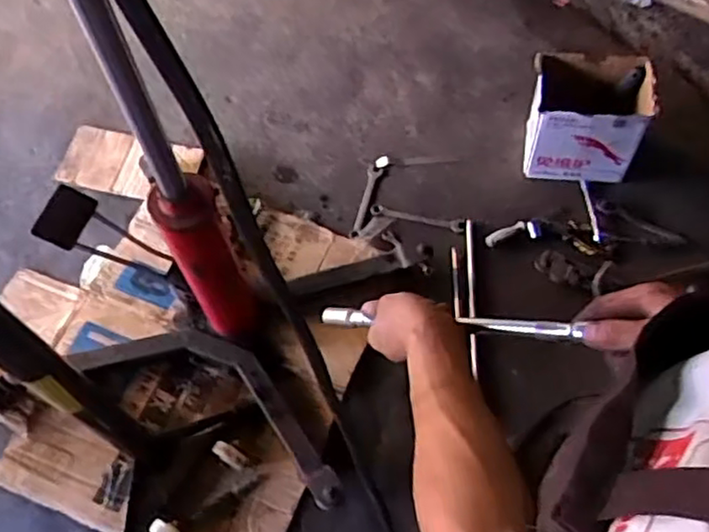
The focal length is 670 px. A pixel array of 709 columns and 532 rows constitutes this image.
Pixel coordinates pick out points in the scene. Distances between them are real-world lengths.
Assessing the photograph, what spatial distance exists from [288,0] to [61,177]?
35.57 inches

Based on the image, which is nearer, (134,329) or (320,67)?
(134,329)

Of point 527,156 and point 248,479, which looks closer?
point 248,479

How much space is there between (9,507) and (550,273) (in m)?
1.325

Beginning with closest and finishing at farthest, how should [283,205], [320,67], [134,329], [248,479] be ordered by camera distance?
[248,479], [134,329], [283,205], [320,67]

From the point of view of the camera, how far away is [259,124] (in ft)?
6.383

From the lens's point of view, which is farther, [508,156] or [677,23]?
[677,23]

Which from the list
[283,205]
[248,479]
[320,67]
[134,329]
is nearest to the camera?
[248,479]

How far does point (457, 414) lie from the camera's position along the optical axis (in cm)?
49.1

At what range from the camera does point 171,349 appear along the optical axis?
158.3 centimetres

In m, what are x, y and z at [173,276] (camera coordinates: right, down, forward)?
(-0.397, 0.023, 1.477)

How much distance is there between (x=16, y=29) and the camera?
220.7 cm

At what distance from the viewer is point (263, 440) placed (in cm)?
149.5

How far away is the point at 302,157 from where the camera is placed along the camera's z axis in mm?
1904

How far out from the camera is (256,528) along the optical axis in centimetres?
141.2

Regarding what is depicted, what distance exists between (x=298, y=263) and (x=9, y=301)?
0.737 metres

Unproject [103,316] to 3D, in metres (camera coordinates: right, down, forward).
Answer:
(-0.619, 0.126, 1.663)

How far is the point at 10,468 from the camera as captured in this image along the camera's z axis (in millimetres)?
1490

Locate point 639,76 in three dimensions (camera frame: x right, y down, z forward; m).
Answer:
(0.675, -0.449, 1.592)

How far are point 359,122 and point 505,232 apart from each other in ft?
1.953

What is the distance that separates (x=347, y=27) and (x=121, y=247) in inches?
36.89

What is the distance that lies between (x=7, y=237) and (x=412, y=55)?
1.242 meters

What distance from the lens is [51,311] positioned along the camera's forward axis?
1.691m
